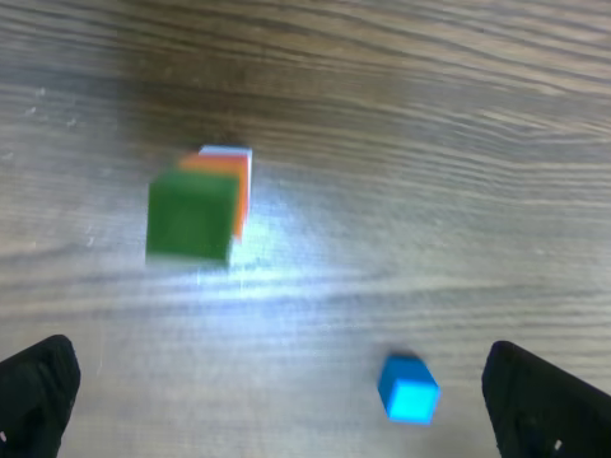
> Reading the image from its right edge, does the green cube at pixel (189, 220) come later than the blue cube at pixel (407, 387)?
Yes.
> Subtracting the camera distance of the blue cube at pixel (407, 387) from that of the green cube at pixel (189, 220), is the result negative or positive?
Negative.
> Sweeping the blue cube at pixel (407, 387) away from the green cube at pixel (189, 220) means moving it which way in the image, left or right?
Right.
